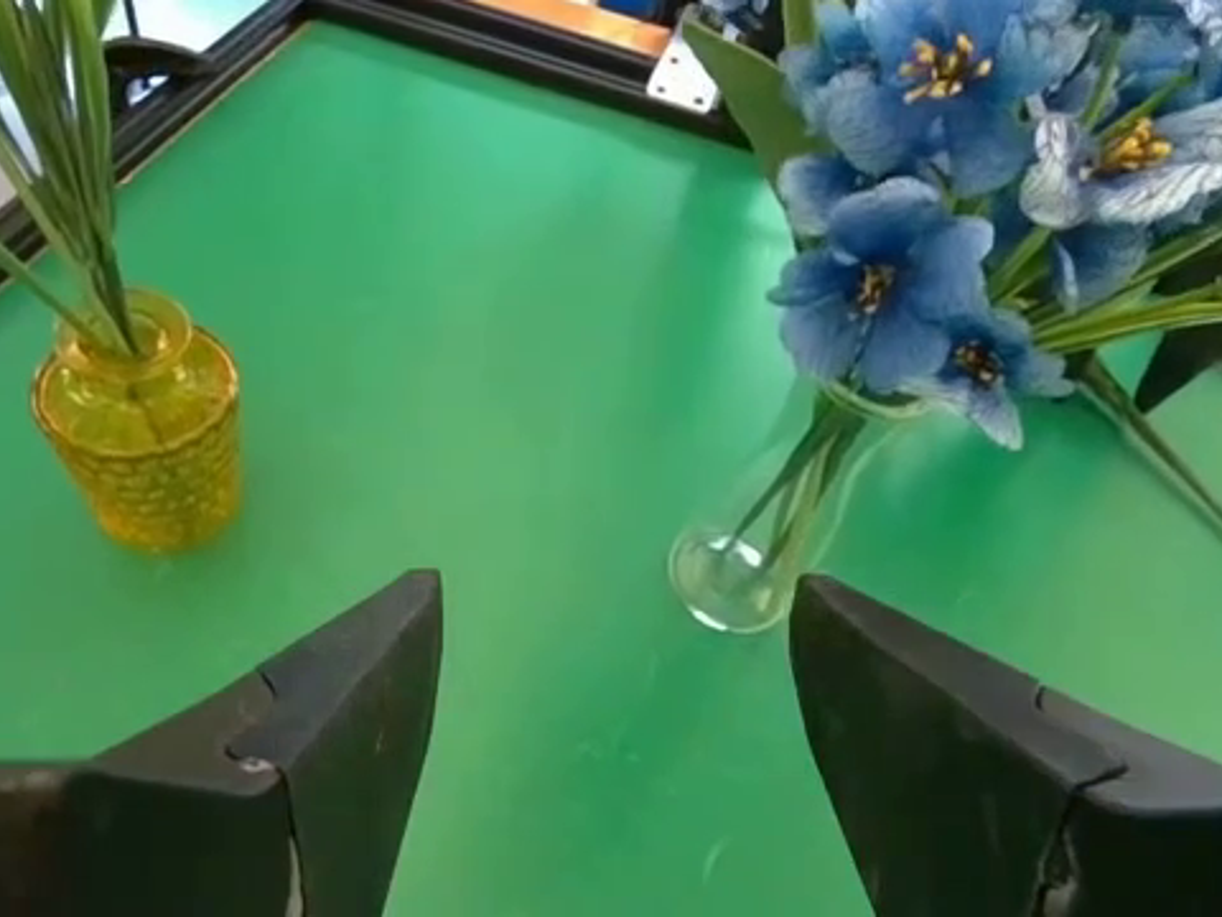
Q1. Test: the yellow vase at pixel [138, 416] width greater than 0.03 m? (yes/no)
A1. Yes

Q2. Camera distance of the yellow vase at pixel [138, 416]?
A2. Around 0.296 m

